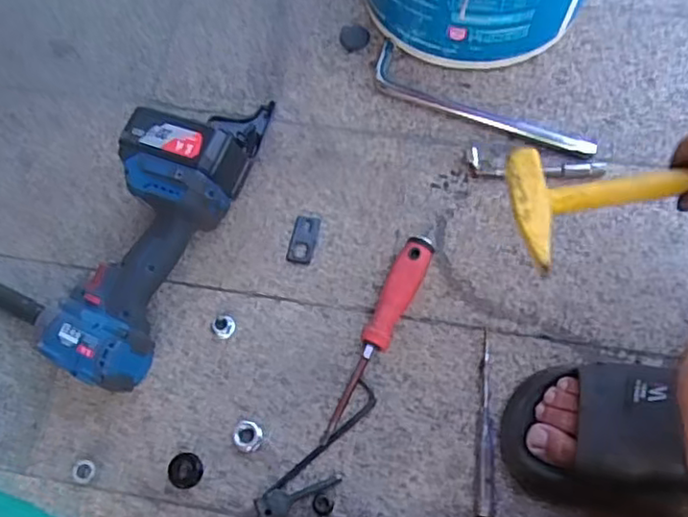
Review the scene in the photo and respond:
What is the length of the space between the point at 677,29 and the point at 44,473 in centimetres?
79.3

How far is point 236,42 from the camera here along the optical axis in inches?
29.26

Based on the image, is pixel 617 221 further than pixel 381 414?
Yes

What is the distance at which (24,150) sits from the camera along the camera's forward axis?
0.703m

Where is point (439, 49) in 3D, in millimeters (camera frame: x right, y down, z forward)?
(101, -220, 700)

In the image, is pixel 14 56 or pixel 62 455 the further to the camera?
pixel 14 56

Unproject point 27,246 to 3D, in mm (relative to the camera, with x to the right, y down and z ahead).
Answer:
(-323, -12, 658)

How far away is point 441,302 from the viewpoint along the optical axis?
0.624 meters

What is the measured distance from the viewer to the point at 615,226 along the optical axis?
2.127ft

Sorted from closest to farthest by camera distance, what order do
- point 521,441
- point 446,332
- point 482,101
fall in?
point 521,441
point 446,332
point 482,101

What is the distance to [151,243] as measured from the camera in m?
0.578

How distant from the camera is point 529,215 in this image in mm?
541

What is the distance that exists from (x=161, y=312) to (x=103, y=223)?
0.119m

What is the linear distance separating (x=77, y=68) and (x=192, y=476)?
1.555 feet

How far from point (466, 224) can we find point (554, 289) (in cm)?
10.5

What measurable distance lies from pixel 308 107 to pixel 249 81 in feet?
0.246

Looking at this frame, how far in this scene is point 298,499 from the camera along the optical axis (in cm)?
55.1

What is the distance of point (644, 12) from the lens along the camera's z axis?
29.43 inches

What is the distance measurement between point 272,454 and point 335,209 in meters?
0.248

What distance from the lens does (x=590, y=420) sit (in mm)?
536

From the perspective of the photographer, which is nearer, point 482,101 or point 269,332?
point 269,332

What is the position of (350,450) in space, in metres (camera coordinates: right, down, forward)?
(0.006, 0.170, 0.572)

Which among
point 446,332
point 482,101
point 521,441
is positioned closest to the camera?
point 521,441
